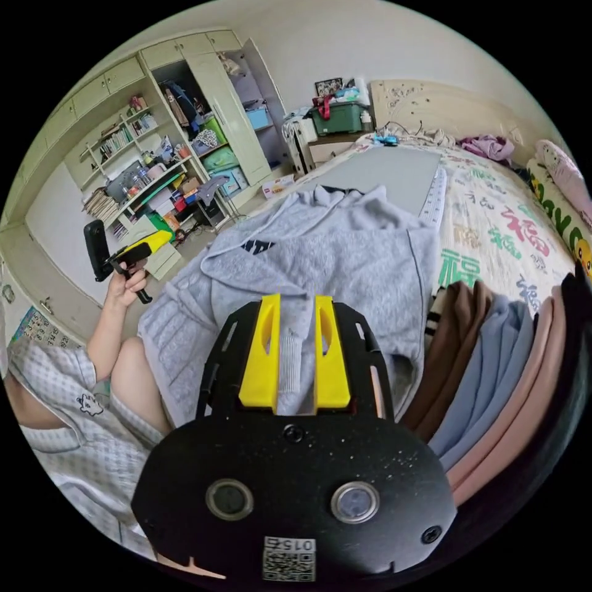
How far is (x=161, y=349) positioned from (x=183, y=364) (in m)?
0.094

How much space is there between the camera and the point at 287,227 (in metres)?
0.463

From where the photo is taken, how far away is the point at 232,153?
5.900 feet

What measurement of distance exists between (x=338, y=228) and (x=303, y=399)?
361 millimetres

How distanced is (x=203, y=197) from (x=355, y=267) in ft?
5.787

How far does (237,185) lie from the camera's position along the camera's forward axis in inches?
87.51

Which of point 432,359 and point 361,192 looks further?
point 361,192

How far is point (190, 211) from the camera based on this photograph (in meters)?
2.174

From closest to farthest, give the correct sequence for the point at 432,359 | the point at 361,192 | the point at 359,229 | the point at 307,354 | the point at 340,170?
1. the point at 432,359
2. the point at 307,354
3. the point at 359,229
4. the point at 361,192
5. the point at 340,170

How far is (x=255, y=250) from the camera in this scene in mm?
445

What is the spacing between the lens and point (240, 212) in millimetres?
2139

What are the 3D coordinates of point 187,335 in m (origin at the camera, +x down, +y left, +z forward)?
(0.077, 0.237, 0.350)

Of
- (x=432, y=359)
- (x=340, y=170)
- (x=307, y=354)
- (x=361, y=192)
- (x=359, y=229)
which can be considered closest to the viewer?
(x=432, y=359)

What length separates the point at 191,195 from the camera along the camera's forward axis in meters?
1.776

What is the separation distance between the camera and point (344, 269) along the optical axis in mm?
311

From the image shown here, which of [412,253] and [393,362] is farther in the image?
[412,253]

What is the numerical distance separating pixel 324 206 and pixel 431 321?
1.342 ft

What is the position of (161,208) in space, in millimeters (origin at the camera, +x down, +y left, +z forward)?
(-1245, 1765, 1774)

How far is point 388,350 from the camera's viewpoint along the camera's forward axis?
214 millimetres

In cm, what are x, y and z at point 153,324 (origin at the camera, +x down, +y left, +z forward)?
(6.6, 39.8, 40.4)

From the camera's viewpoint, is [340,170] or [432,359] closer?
[432,359]

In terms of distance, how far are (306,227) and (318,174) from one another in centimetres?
55.9

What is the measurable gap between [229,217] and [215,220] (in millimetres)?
209
